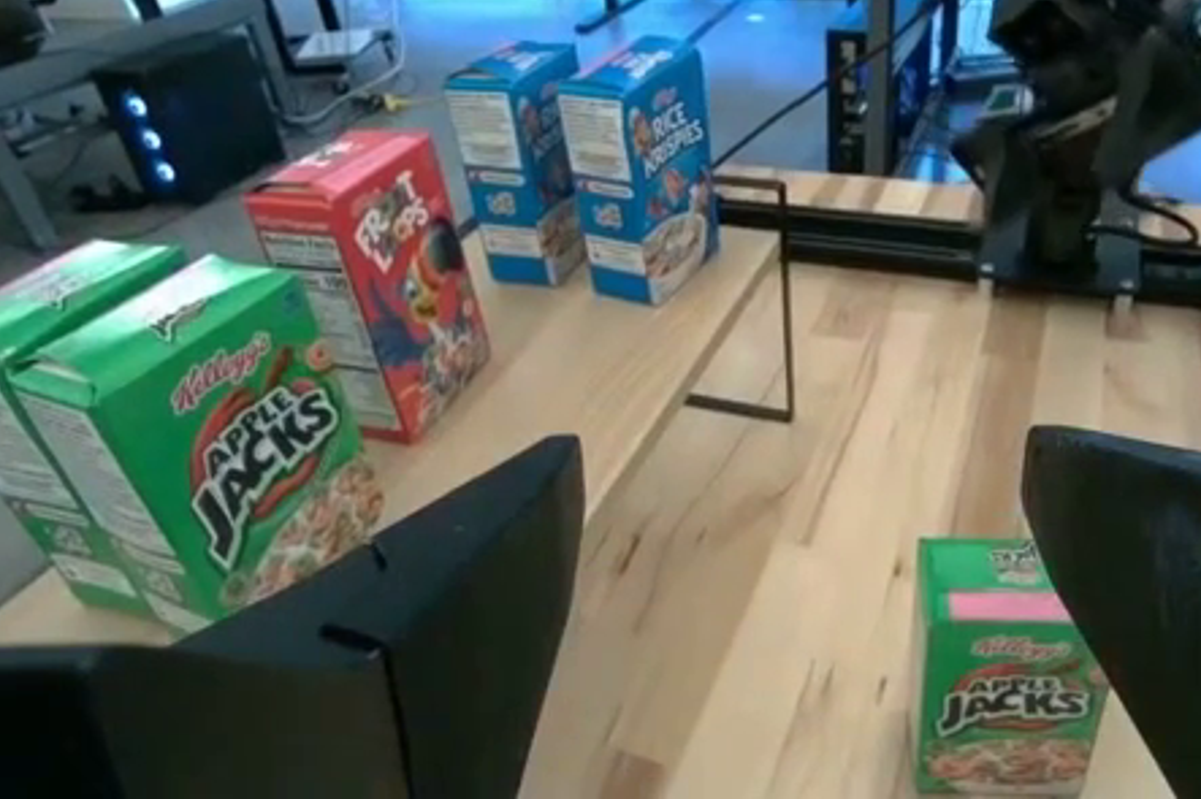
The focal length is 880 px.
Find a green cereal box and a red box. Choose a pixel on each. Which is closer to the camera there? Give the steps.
Green cereal box: pixel (182, 396), depth ≈ 25.4 cm
Red box: pixel (351, 212), depth ≈ 34.3 cm
Comparison: 25.4 < 34.3
Closer: green cereal box
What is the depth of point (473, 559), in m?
0.073
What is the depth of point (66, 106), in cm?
324.3
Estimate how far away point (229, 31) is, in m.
3.034
